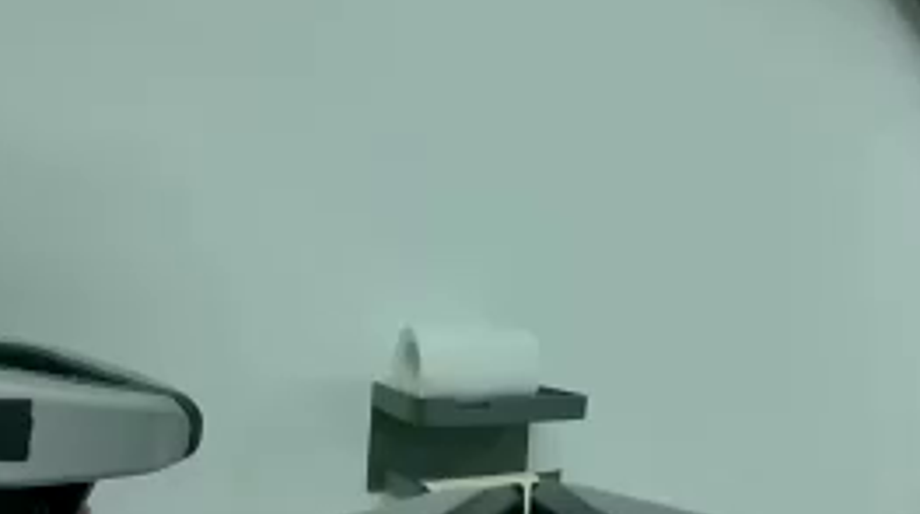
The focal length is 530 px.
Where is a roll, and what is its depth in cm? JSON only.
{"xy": [442, 358], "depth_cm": 41.2}
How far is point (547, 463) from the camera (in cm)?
49.1
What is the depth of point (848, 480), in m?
0.86
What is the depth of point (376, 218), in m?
0.42
